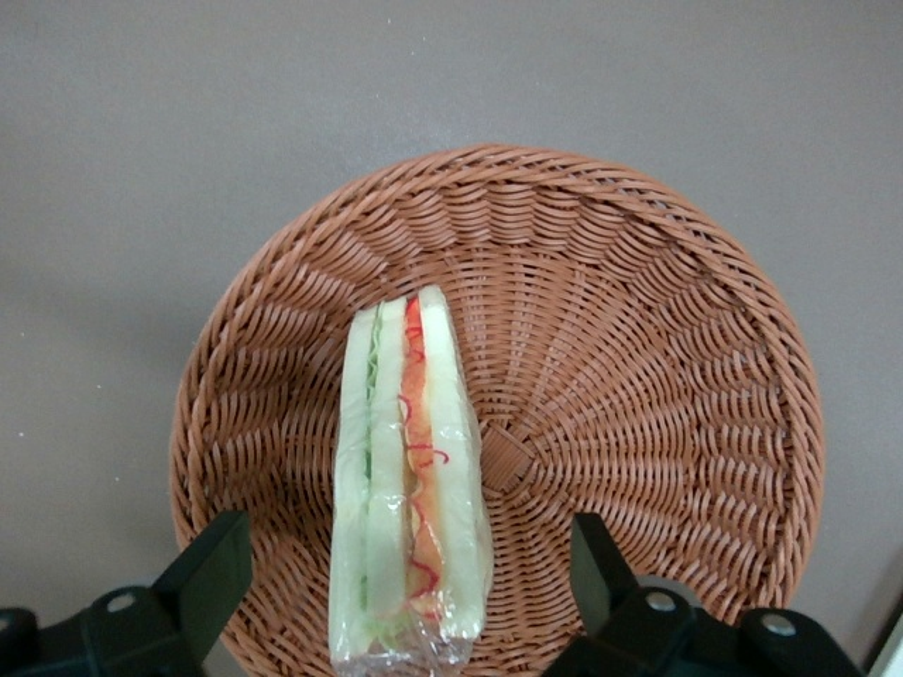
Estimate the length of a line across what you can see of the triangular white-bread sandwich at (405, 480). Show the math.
Physical span ≈ 5.4 cm
Endpoints: (335, 478), (480, 483)
Apparent span = sqrt((480 - 335)^2 + (483 - 478)^2) = 145 px
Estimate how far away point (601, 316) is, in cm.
27.8
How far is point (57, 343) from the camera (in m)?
0.28
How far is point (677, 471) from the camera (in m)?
0.29
